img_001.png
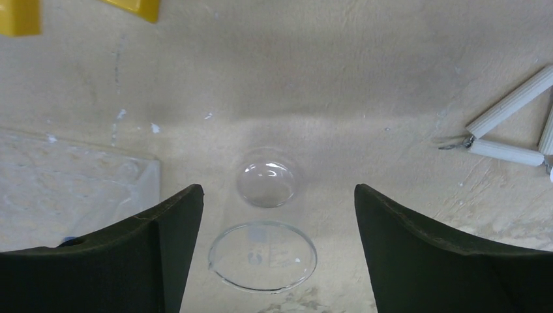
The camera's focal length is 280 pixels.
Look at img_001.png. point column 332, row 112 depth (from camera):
0.181 m
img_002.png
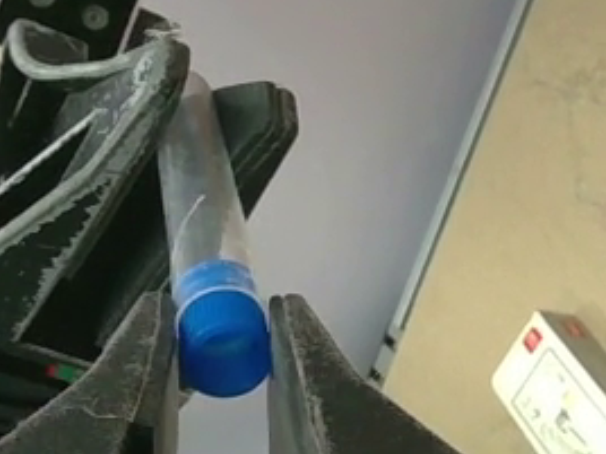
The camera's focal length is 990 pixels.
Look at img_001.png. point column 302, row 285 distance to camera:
0.272 m
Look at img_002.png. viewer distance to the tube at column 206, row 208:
0.156 m
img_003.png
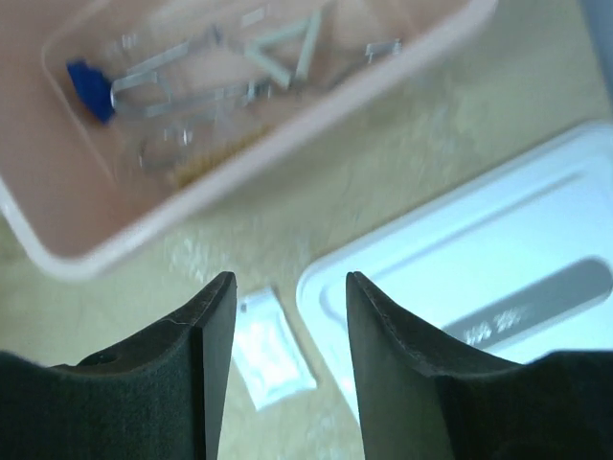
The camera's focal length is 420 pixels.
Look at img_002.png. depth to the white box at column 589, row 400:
0.505 m
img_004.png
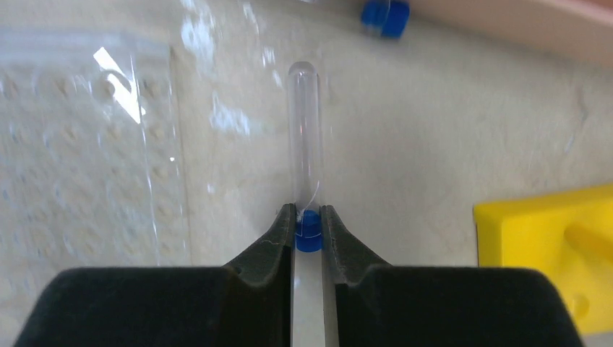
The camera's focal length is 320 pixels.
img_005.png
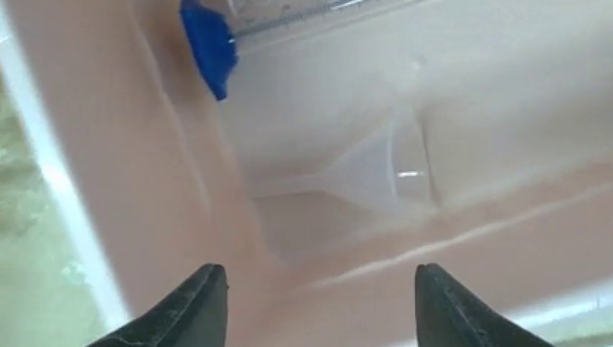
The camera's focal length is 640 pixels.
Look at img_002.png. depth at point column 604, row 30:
0.600 m
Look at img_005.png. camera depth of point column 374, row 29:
0.351 m
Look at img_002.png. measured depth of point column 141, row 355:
0.113 m
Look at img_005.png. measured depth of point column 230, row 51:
0.337 m
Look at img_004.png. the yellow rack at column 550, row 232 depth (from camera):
0.145 m
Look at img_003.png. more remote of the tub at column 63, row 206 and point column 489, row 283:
point column 489, row 283
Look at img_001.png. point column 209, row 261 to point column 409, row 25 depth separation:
0.097 m
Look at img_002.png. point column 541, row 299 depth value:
0.600 m
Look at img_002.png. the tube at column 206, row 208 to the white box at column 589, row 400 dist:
0.394 m
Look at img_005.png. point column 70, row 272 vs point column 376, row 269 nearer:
point column 376, row 269
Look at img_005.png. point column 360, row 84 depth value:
0.355 m
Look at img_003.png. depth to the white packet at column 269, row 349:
0.362 m
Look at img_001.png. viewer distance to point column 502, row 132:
0.190 m
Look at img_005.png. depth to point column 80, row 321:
0.398 m
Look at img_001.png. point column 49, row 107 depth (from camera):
0.176 m
